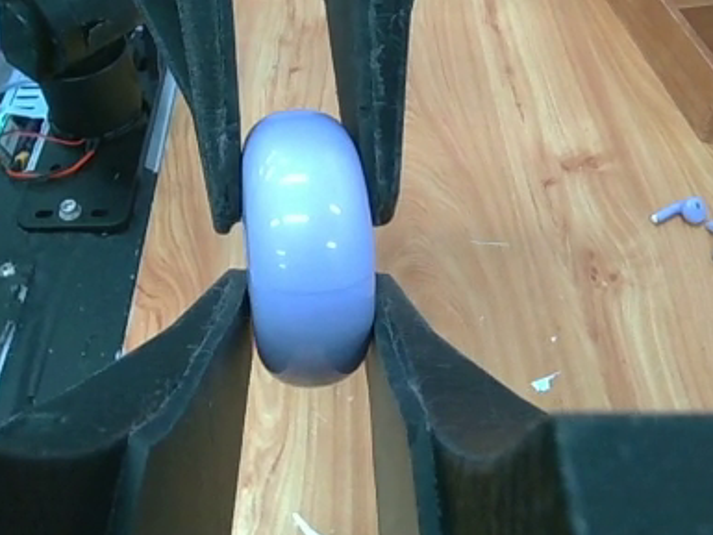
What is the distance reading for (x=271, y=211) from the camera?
0.366ft

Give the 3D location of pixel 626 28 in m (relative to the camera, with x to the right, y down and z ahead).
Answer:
(0.216, -0.191, 0.561)

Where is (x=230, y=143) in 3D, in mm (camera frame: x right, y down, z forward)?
(-21, -21, 120)

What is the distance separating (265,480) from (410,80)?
309 mm

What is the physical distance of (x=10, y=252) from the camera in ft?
1.419

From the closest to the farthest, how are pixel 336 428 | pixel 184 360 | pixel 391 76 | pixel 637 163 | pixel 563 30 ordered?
1. pixel 184 360
2. pixel 391 76
3. pixel 336 428
4. pixel 637 163
5. pixel 563 30

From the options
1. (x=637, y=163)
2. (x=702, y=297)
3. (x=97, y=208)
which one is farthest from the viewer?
(x=637, y=163)

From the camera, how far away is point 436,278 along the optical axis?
42.5 centimetres

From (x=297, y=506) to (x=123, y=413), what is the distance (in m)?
0.286

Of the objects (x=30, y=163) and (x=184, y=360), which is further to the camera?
(x=30, y=163)

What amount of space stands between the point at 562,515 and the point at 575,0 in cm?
62.4

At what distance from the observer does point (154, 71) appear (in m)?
0.522

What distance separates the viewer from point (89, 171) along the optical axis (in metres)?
0.465

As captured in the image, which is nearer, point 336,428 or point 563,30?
point 336,428

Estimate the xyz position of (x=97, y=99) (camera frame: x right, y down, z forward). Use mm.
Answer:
(-165, -107, 447)

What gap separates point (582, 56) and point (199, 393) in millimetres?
525

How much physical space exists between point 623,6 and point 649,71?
6.8 centimetres

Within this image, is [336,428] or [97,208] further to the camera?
[97,208]

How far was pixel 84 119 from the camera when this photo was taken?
456mm

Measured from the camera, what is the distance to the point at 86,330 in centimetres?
40.4

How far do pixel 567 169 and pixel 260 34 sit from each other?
26.4 cm

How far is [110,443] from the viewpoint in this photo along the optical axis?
65 mm

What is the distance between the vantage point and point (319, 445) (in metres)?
0.366
